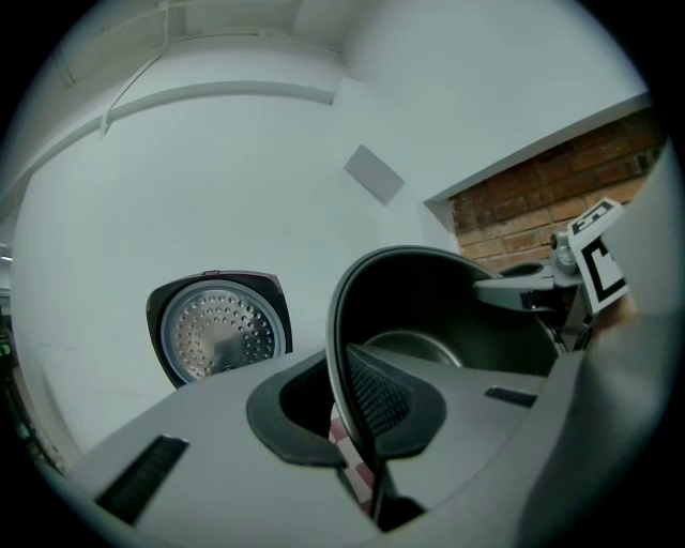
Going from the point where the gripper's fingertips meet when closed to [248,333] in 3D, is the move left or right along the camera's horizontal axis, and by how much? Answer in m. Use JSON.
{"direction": "left", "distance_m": 0.172}

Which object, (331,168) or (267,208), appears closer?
(267,208)

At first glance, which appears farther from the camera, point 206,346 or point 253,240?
point 253,240

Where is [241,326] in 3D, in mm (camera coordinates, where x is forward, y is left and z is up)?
(251, 174, -102)

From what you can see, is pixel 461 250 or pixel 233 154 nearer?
pixel 233 154

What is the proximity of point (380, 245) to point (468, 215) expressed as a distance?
14.43 inches

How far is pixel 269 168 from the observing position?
48.3 cm

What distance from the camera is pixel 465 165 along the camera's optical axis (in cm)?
35.1

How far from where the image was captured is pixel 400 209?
57.6cm

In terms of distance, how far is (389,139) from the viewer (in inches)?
19.99

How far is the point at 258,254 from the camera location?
44.3cm

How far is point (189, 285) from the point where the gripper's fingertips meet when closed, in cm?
27.4

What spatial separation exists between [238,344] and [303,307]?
0.787 ft

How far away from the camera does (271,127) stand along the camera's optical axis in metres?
0.499

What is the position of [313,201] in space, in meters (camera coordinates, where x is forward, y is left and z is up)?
(0.531, 0.093, 0.236)

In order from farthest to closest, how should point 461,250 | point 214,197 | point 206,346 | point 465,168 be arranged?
point 461,250, point 214,197, point 465,168, point 206,346

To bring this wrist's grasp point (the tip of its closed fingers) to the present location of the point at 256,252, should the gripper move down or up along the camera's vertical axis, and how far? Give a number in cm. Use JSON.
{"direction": "up", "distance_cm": 10.5}

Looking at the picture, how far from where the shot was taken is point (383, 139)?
50.4cm

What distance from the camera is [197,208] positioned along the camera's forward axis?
14.91 inches

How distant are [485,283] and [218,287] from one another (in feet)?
1.263

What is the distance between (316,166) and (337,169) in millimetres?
89

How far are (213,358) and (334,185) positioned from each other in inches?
24.73

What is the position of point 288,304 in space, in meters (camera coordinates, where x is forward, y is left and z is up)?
(0.461, 0.153, -0.103)

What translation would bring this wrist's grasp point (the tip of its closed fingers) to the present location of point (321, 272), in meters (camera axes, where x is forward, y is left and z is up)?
(0.403, 0.067, 0.045)

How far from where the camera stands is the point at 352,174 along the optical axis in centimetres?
60.1

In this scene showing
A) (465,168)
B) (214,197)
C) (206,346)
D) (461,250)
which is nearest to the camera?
(206,346)

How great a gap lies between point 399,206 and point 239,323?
2.055 feet
